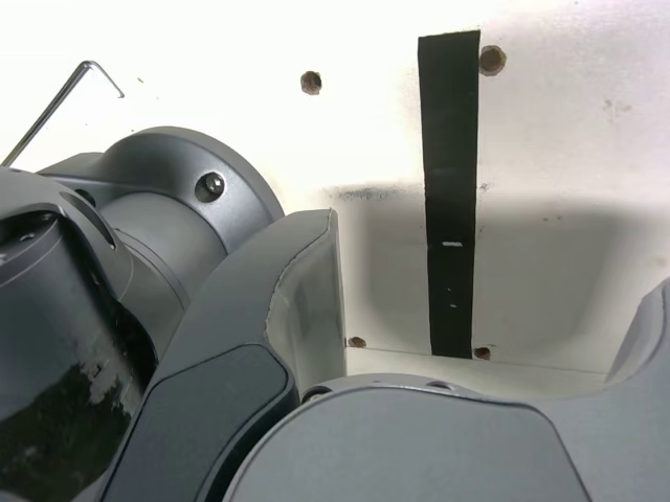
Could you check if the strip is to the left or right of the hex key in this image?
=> right
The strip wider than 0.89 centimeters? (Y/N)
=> Y
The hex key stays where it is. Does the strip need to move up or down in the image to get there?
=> up
